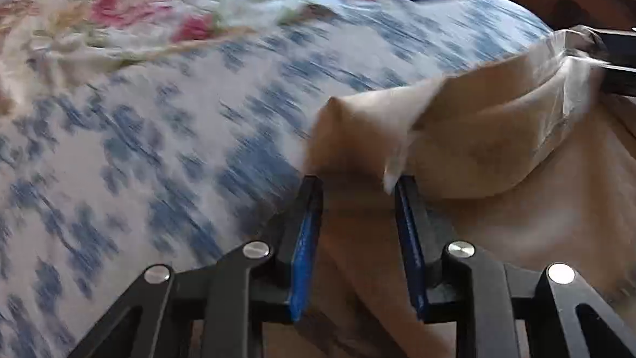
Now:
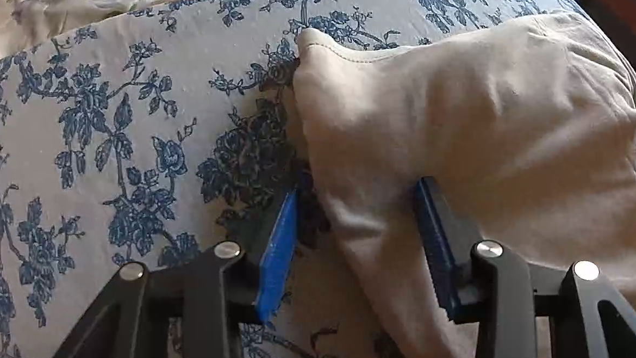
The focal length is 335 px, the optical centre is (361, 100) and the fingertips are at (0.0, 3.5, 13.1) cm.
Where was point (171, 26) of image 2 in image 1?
[189, 73]
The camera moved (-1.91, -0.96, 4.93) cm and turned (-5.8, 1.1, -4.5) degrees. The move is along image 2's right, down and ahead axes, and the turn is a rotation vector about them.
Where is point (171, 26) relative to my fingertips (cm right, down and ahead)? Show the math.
Match in image 1: (189, 73)
Lens distortion: too large to triangulate
Depth by eye ≈ 16.2 cm
Right of the camera ≈ -10.6 cm
Down from the camera ≈ -4.2 cm
Offset = (right, down, depth) - fingertips = (-10.6, -4.2, 16.2) - (0.0, 3.5, 13.1) = (-10.6, -7.7, 3.1) cm
Is that point where the fingertips would close? no
